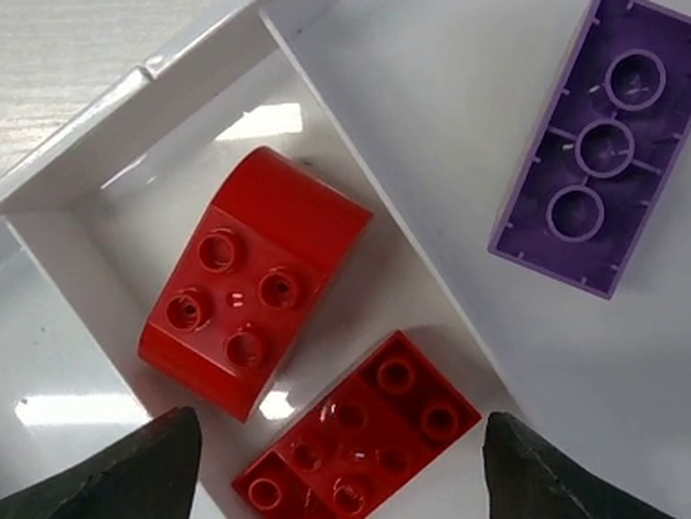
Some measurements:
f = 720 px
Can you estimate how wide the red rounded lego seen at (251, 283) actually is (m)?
About 0.031 meters.
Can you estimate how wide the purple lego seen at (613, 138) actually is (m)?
About 0.031 meters.
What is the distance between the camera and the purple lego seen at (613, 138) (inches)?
Its depth is about 6.4 inches.
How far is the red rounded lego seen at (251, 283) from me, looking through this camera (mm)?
Estimated at 161 millimeters.
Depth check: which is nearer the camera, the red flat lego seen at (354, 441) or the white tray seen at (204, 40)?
The white tray, I think.
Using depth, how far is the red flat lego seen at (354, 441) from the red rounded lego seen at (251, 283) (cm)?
About 5.1 centimeters apart.
